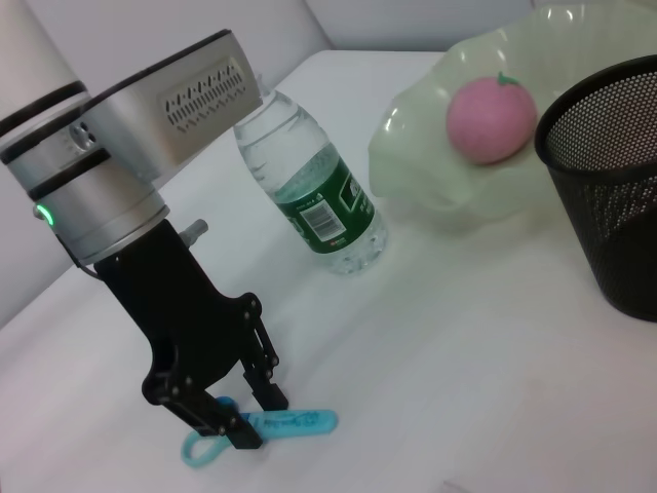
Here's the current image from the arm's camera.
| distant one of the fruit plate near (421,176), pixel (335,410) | the fruit plate near (421,176) |
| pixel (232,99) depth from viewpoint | 32 cm |
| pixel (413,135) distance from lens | 51 cm |
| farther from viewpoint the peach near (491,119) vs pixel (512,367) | the peach near (491,119) |
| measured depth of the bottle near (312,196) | 43 cm |
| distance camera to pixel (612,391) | 30 cm |
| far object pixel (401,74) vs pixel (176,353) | pixel (401,74) |
